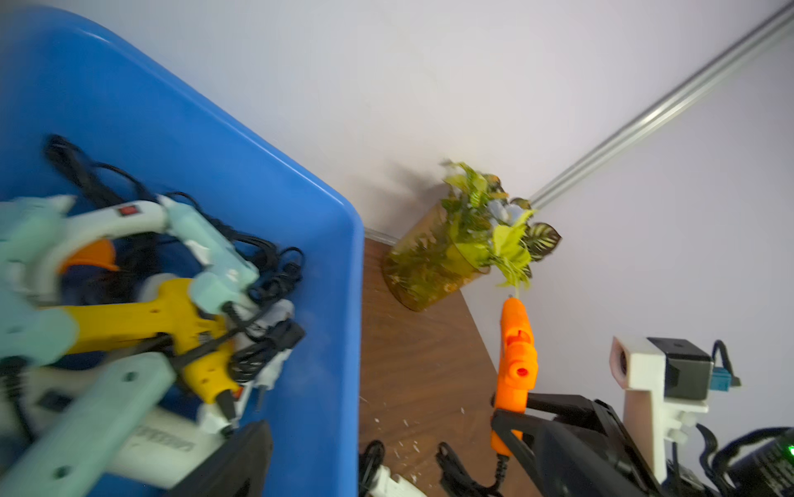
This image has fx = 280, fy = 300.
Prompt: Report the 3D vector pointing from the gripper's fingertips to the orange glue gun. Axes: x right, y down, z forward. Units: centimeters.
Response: [9.9, 1.5, 13.0]

